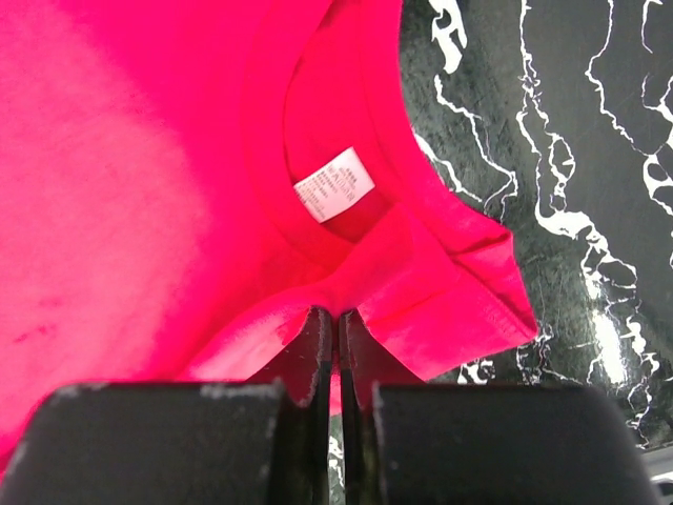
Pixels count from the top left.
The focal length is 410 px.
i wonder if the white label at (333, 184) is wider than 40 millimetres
nope

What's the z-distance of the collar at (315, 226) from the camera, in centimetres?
21.3 centimetres

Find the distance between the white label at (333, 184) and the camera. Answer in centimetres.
20.2 centimetres

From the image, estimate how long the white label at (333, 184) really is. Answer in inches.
1.4 inches

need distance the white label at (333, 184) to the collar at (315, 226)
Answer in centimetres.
2.4 centimetres

